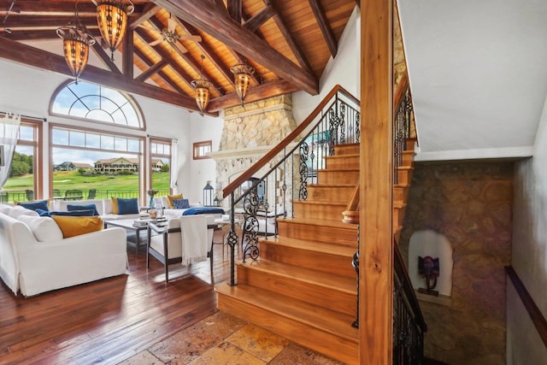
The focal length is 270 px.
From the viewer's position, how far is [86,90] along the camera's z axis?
23.4 ft

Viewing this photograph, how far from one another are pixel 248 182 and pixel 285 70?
295cm

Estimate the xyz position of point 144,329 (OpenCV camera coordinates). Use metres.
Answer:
(-1.05, 1.19, 2.17)

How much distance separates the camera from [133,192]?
324 inches

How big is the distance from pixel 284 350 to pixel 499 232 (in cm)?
302

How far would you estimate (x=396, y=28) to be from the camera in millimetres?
4137

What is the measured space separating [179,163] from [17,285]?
6626mm

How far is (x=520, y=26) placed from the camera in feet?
4.90

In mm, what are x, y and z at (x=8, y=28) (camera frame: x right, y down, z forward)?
(-4632, -2694, 4695)

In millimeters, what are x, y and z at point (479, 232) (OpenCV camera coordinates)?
(2544, 624, 3318)

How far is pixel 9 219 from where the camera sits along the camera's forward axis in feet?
9.68

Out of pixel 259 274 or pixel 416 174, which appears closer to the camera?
pixel 259 274

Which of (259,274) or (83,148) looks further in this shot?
(83,148)

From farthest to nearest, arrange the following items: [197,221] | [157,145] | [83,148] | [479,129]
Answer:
[157,145], [83,148], [197,221], [479,129]

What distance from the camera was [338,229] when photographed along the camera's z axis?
251 centimetres

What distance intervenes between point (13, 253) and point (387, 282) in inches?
142

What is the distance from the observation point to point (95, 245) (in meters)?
3.22

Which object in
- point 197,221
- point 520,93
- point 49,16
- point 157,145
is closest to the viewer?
point 520,93

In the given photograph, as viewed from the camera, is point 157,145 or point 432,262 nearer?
point 432,262

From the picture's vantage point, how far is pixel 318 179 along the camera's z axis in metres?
3.46

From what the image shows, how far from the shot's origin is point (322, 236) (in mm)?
2617

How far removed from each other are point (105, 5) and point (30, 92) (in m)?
5.14

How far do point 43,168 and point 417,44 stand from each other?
8.01 metres
